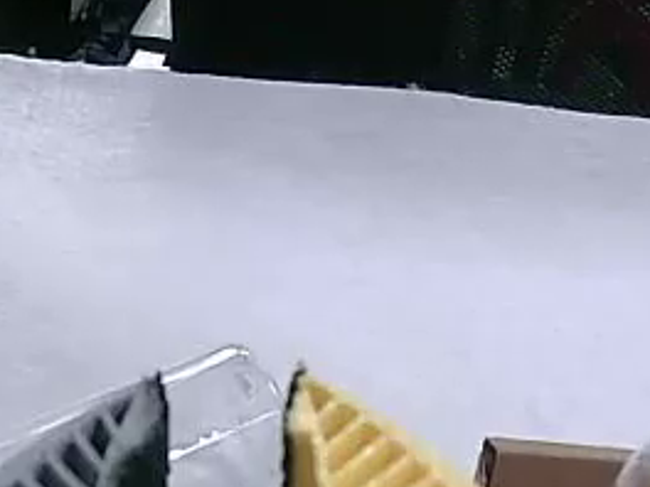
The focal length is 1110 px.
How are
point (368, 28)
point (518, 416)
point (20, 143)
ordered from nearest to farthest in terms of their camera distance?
1. point (518, 416)
2. point (20, 143)
3. point (368, 28)

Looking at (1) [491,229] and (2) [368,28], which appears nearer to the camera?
(1) [491,229]

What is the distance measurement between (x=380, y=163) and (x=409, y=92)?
0.183ft

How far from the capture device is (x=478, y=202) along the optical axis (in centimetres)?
40.5

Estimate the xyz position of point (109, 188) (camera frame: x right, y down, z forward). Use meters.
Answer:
(-0.076, -0.019, 0.386)

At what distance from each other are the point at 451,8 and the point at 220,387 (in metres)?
0.325

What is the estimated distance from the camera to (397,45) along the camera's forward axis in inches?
23.60

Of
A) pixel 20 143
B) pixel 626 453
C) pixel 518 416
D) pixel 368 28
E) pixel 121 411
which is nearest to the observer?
pixel 121 411

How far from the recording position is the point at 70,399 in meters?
0.306

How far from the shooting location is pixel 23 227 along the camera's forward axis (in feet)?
1.193

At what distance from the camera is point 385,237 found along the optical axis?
38.2 cm

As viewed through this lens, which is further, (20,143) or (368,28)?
(368,28)

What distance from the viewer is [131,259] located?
358mm

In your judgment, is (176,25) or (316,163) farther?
(176,25)

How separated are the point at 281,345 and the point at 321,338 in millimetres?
13

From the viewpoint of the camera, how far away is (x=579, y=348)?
13.74 inches

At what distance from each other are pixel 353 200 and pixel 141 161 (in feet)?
0.259

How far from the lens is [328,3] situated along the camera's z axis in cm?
58.2

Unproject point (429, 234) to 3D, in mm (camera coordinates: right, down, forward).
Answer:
(36, -3, 386)

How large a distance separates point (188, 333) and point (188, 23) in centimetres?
31.1

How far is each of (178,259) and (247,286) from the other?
0.026m

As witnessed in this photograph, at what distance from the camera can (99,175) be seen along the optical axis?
15.43 inches

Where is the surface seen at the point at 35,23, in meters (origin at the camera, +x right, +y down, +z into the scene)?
(-0.432, -0.329, 1.620)
